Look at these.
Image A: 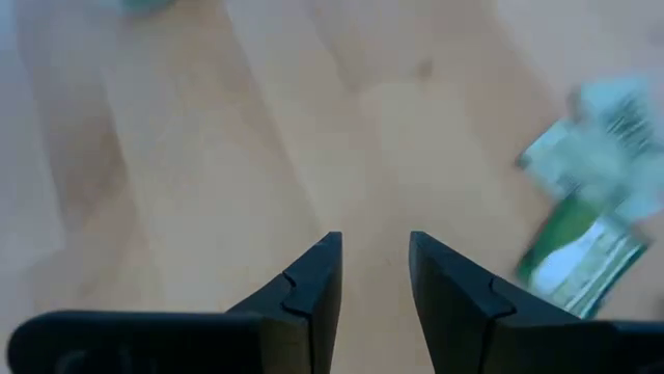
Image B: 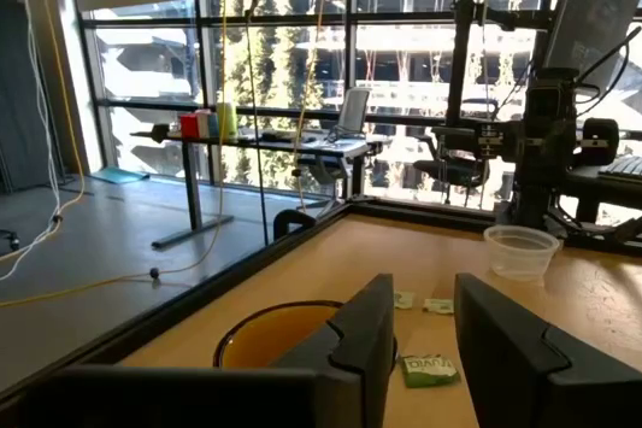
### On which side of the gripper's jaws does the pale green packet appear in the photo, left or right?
right

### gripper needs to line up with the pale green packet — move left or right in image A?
right

